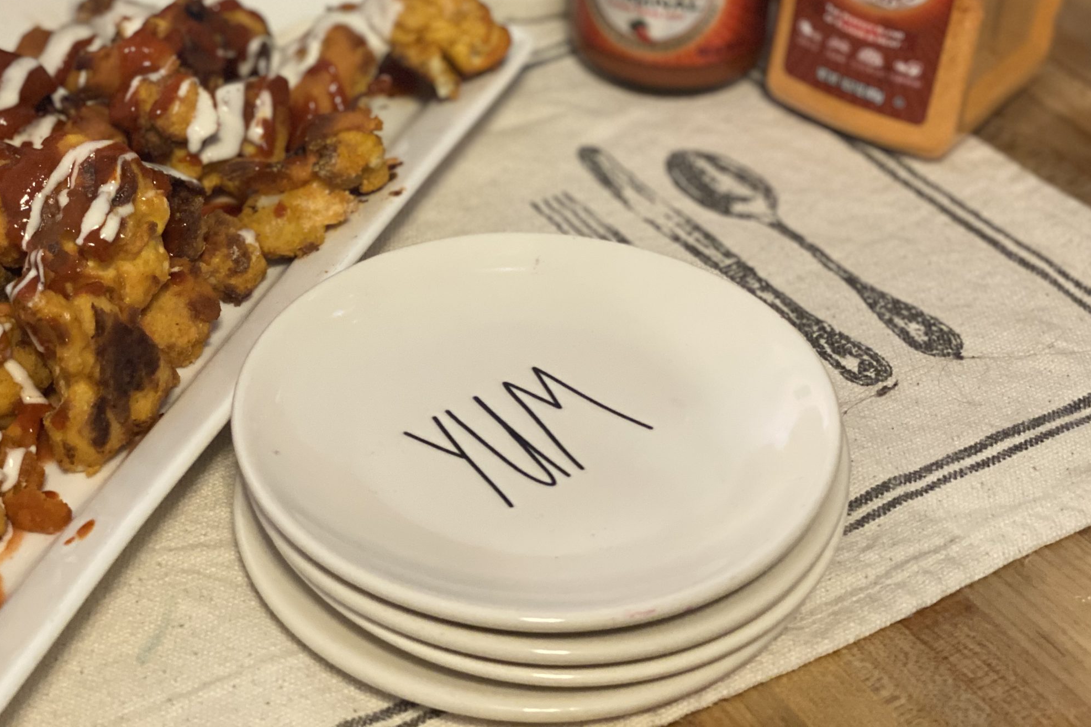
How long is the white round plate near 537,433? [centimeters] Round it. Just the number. 15
